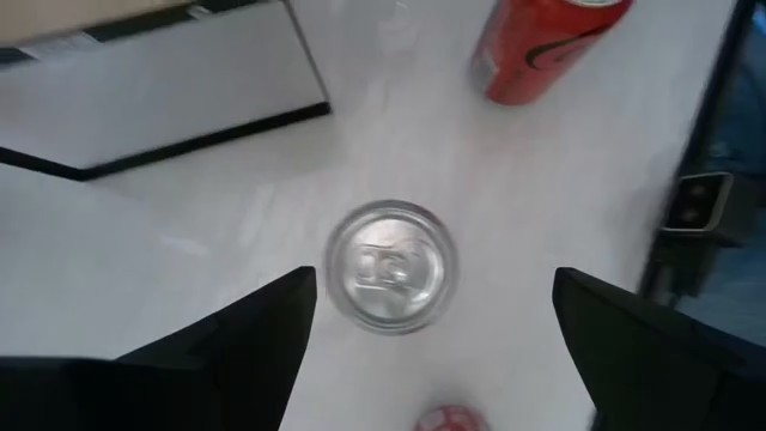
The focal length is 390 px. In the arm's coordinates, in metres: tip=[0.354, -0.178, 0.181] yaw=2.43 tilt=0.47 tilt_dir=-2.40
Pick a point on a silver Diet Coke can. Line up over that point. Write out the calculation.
Silver Diet Coke can: pixel (391, 265)
Going straight down, the gripper lands at: (401, 279)
Offset right in the image ~ -0.005 m
Offset up in the image ~ 0.006 m
Image right, in the arm's axes = (cos(yaw), sin(yaw)) = (cos(2.43), sin(2.43)) = (-0.757, 0.653)
Image up, in the arm's axes = (-sin(yaw), cos(yaw)) = (-0.653, -0.757)
Move = offset right * image right + offset up * image up = -0.005 * (-0.757, 0.653) + 0.006 * (-0.653, -0.757) = (0.000, -0.008) m
Goal = tip + move = (0.354, -0.178) + (0.000, -0.008) = (0.354, -0.186) m
Distance to move = sqrt(0.000**2 + (-0.008)**2) = 0.008 m
Already lined up (within 0.02 m)? 0.008 < 0.02, so yes
